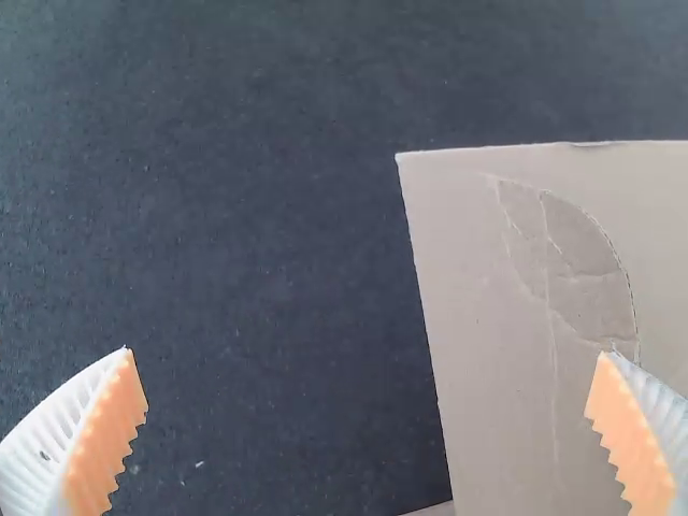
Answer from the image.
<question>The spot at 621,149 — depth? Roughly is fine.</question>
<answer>Its depth is about 24 centimetres.</answer>
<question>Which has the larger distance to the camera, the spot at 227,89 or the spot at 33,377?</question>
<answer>The spot at 227,89 is the more distant one.</answer>
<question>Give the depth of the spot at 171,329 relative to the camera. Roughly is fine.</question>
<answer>Estimated at 27 centimetres.</answer>
